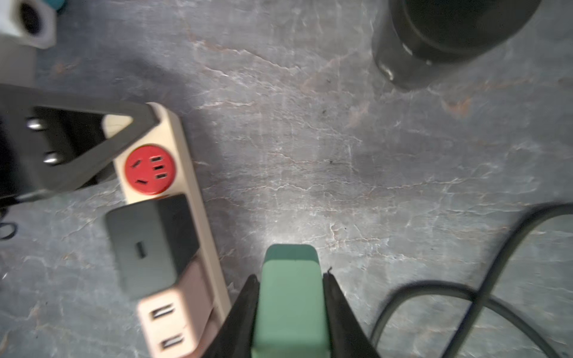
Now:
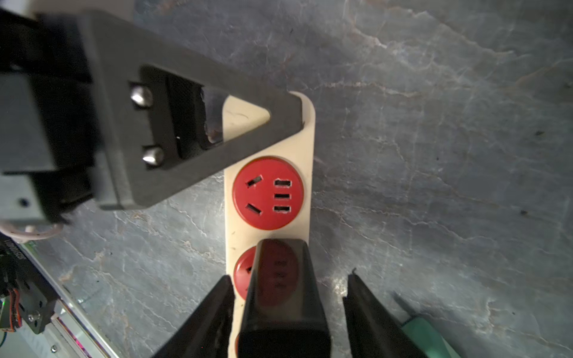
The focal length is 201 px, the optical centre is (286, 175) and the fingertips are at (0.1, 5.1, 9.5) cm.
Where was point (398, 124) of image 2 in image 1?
[248, 124]
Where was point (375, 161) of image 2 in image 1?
[241, 153]
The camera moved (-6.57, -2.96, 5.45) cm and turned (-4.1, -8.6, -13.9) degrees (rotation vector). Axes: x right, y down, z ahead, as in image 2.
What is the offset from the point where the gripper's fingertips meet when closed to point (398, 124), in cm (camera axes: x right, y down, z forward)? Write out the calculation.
Match in image 1: (248, 124)
Lens distortion: small
Corrected for the turn = (248, 124) rotated by (4.1, 8.6, 13.9) degrees = (293, 105)
Shift in x = 293 - 398 = -105 px
Pixels from centre = 293 - 286 = 7 px
Depth = (focal length · move right - pixels from centre · move ahead) / shift = (201 · (-6.57) - 7 · 5.45) / (-105) = (-1320.57 - 38.15) / (-105) = -1358.72 / (-105) = 12.9 cm
Right of the camera ≈ 7.1 cm
Down from the camera ≈ -3.1 cm
Offset = (right, down, depth) - fingertips = (7.1, -3.1, 12.9) - (0.1, 5.1, 9.5) = (7.0, -8.2, 3.4) cm
Would the fingertips close on that exact spot? no
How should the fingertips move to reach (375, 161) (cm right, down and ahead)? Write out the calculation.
Match in image 1: (241, 153)
Lens distortion: small
Corrected for the turn = (241, 153) rotated by (4.1, 8.6, 13.9) degrees = (279, 132)
Shift in x = 279 - 375 = -96 px
Pixels from centre = 279 - 286 = -7 px
Depth = (focal length · move right - pixels from centre · move ahead) / shift = (201 · (-6.57) - (-7) · 5.45) / (-96) = (-1320.57 - (-38.15)) / (-96) = -1282.42 / (-96) = 13.4 cm
Right of the camera = (x - centre x) · depth / focal length = (375 - 286) · 13.4 / 201 = 5.9 cm
Down from the camera = (y - centre y) · depth / focal length = (161 - 175) · 13.4 / 201 = -0.9 cm
Offset = (right, down, depth) - fingertips = (5.9, -0.9, 13.4) - (0.1, 5.1, 9.5) = (5.8, -6.0, 3.9) cm
Would the fingertips close on that exact spot? no
